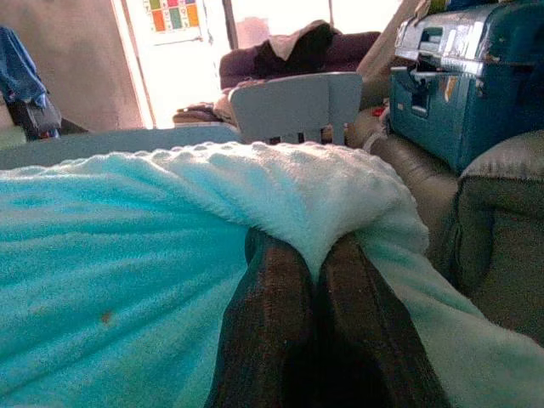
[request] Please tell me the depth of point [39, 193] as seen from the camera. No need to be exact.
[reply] About 0.11 m
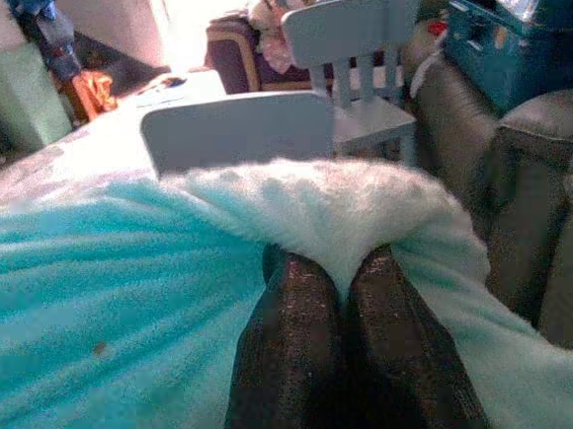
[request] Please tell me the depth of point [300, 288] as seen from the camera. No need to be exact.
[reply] About 0.07 m
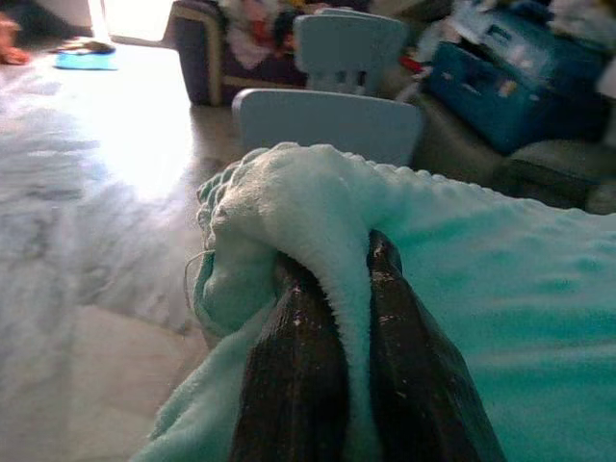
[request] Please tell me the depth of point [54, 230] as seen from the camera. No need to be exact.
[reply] About 1.26 m
